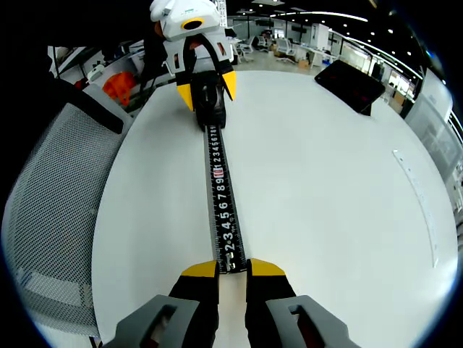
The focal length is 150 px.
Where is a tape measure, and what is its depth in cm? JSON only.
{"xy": [230, 257], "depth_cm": 11.4}
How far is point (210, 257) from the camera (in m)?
0.128
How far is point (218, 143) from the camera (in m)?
0.199
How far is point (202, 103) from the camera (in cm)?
19.8
